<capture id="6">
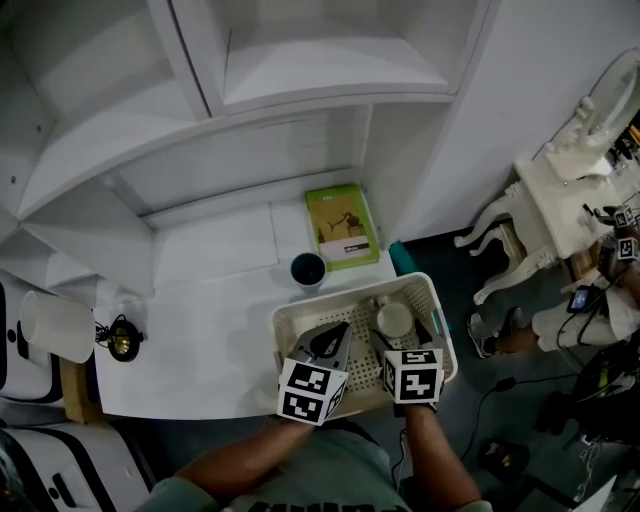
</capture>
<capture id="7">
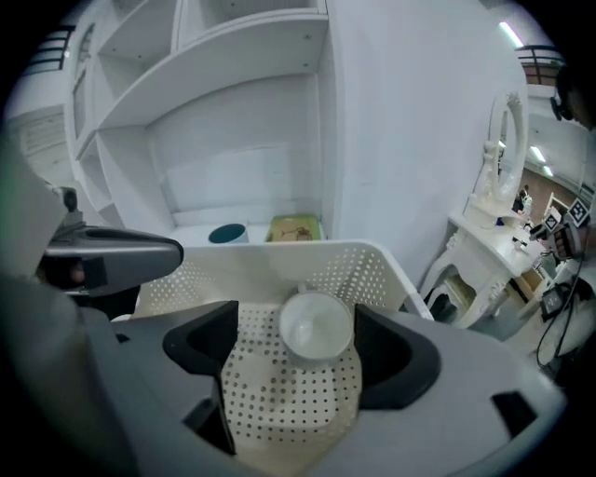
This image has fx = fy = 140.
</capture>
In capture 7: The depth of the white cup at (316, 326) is 13.5 cm.
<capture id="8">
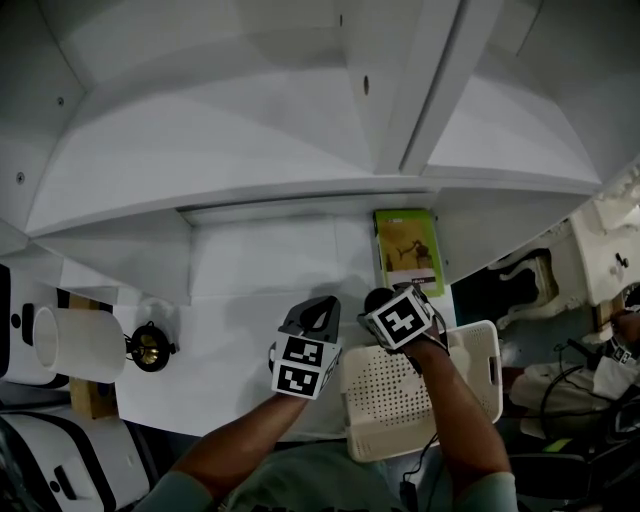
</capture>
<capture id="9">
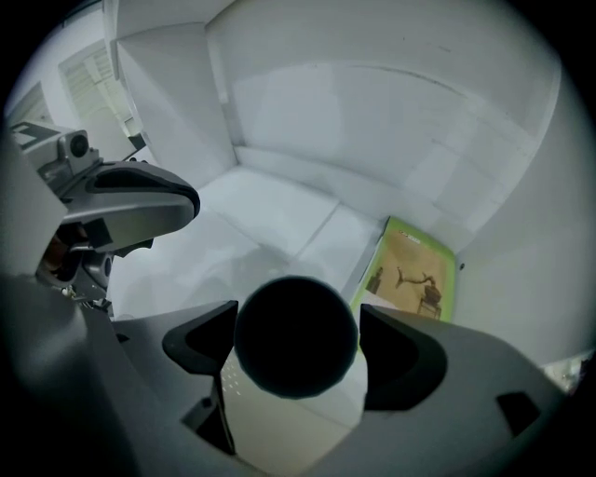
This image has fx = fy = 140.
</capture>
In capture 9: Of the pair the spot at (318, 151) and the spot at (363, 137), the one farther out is the spot at (318, 151).
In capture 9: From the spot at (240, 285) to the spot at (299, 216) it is 18.1 cm.
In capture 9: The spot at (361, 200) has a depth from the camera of 28.6 cm.
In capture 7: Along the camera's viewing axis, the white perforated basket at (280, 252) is 18.7 cm out.
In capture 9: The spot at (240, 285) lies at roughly 22.7 cm from the camera.
